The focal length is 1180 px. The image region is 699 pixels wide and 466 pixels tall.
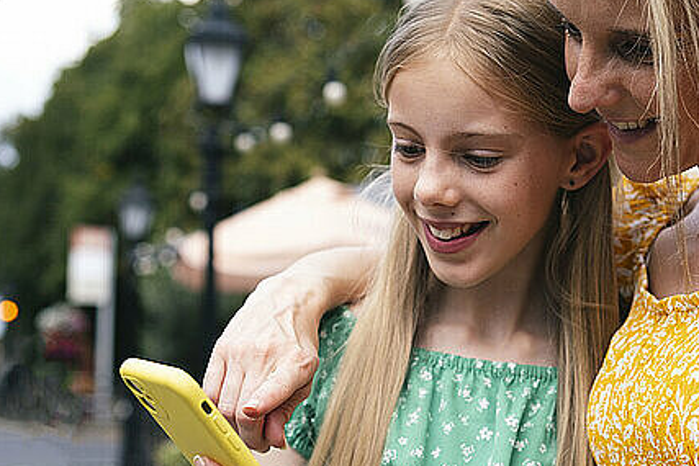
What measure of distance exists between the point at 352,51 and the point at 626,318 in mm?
12747

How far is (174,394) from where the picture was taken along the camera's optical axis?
132 centimetres

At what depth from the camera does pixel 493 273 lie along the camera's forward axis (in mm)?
1817

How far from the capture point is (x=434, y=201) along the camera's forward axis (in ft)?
5.46

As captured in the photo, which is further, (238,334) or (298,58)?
(298,58)

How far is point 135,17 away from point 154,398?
24331 mm

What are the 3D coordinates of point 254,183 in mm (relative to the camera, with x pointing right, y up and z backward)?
(-1391, 719, -17302)

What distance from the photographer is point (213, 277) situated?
268 inches

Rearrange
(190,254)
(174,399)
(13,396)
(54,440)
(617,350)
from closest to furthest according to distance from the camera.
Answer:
(174,399) < (617,350) < (190,254) < (54,440) < (13,396)

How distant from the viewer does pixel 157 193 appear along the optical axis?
2250cm

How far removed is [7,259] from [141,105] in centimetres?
858

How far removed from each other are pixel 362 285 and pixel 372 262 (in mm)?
61

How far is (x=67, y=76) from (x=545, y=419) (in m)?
28.3

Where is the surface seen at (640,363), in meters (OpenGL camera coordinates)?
(0.37, -0.17, -1.51)

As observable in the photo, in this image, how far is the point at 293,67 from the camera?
56.4 ft

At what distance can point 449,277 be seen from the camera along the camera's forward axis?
5.65 feet

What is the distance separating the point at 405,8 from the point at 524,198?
43 centimetres

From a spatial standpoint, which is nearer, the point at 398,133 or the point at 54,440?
the point at 398,133

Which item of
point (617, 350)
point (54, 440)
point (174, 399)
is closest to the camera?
point (174, 399)

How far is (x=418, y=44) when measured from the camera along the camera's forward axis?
5.71ft

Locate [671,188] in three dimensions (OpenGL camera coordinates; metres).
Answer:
(0.46, 0.06, -1.68)

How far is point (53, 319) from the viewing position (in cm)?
2684

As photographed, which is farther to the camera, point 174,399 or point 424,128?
point 424,128
